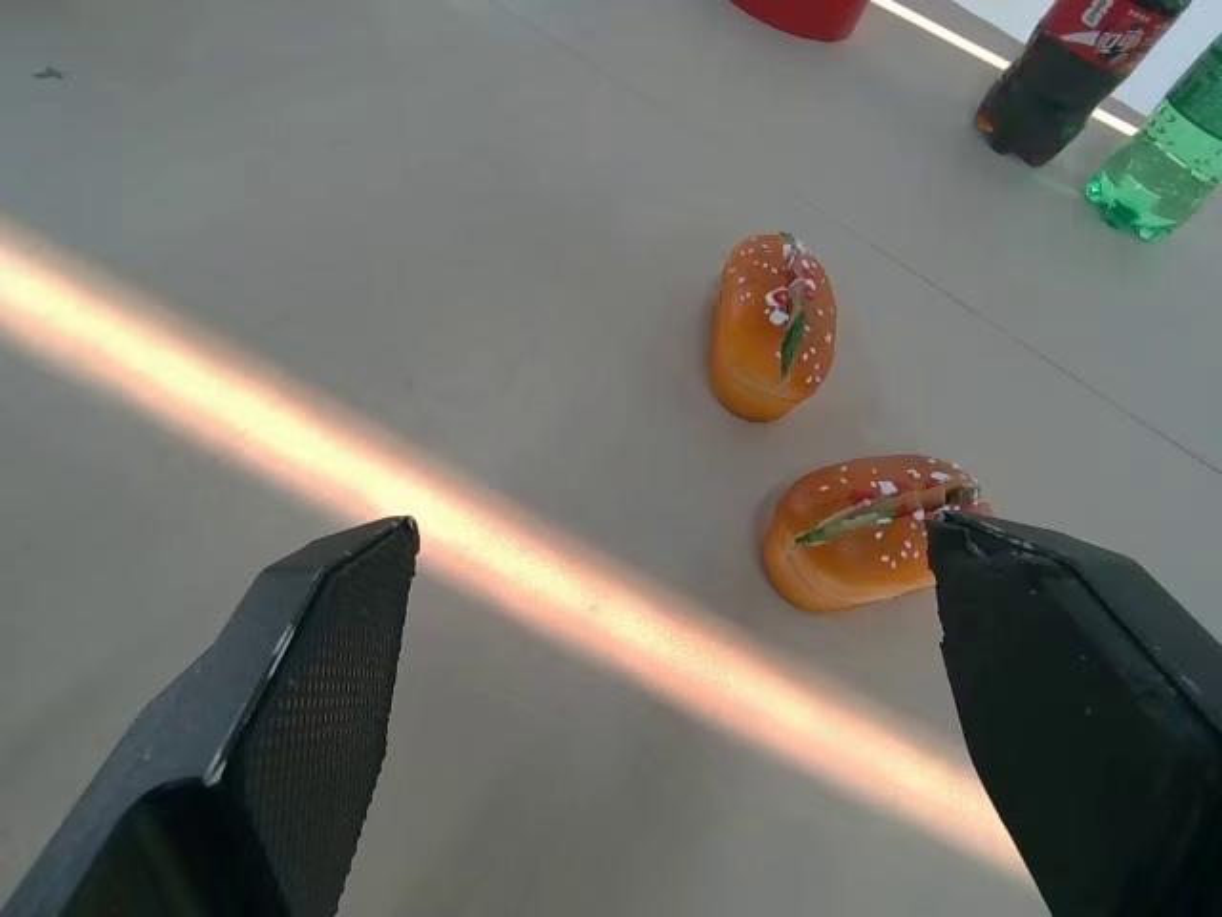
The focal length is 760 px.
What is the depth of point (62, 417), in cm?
18.7
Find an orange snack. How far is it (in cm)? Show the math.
Pixel: (774, 325)
Endpoints: (715, 323), (835, 332)
Apparent size = √((835 - 715)² + (332 - 323)²) = 120 px
Real size ≈ 4.1 cm
Distance = focal length · real size / apparent size = 760 · 4.1 / 120 = 26.0 cm
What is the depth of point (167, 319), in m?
0.21
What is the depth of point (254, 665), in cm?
6.2
